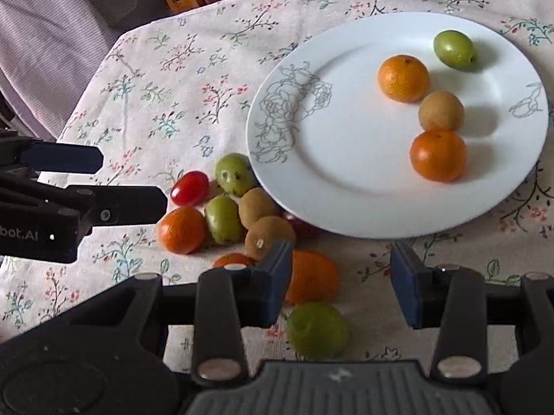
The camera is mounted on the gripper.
- Does the small orange @ [403, 78] need a bigger clear spot on the shelf than the plate @ [327, 142] before the robot sets it down?
- no
- Placing ten identical items end to end, which would make the longer row: ten of the plate @ [327, 142] or the small orange @ [403, 78]?
- the plate
- Which would a lidar pulse from the camera bounce back from sooner: the green fruit @ [318, 332] or the small red tomato @ [193, 184]?
- the green fruit
- If the camera photo were rotated 180 degrees, which side of the small orange @ [403, 78] would the small red tomato @ [193, 184] appear on: right or left?
- right
- To bring the green fruit @ [318, 332] toward the small orange @ [403, 78], should the gripper drag it rightward in the image?
- yes
- To stretch a string straight from the camera to one object, which needs the shorter string, the green fruit @ [318, 332] or the small orange @ [403, 78]?
- the green fruit
